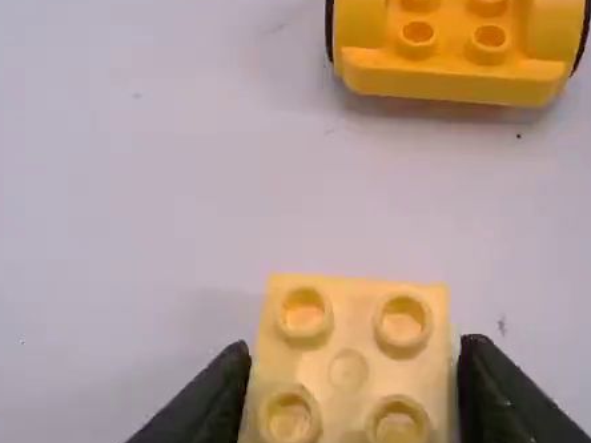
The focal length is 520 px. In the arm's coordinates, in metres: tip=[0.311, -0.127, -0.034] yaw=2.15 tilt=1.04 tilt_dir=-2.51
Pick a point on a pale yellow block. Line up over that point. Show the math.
Pale yellow block: pixel (346, 371)
Going straight down, the gripper lands at: (358, 367)
Error right in the picture ≈ 0.000 m
Error up in the picture ≈ -0.005 m
Picture right, in the arm's axes = (cos(yaw), sin(yaw)) = (cos(2.15), sin(2.15)) = (-0.547, 0.837)
Picture up, in the arm's axes = (-sin(yaw), cos(yaw)) = (-0.837, -0.547)
Move = error right * picture right + error up * picture up = 0.000 * (-0.547, 0.837) + (-0.005) * (-0.837, -0.547) = (0.004, 0.003) m
New position = tip + move = (0.311, -0.127) + (0.004, 0.003) = (0.315, -0.124) m
Length of the move = sqrt(0.004^2 + 0.003^2) = 0.005 m
Lined up before moving (within 0.02 m)? 0.005 < 0.02, so yes
